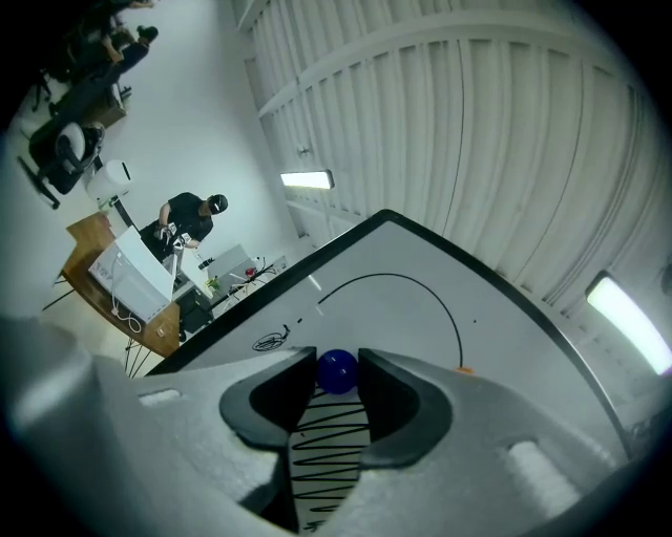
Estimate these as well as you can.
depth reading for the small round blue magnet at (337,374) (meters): 0.09
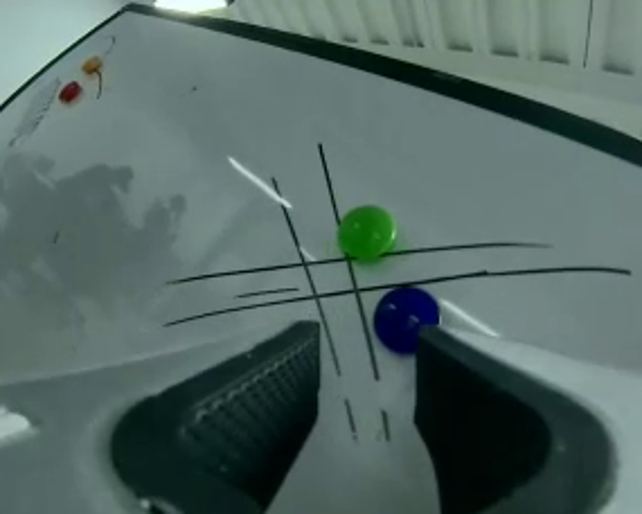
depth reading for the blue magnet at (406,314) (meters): 0.15
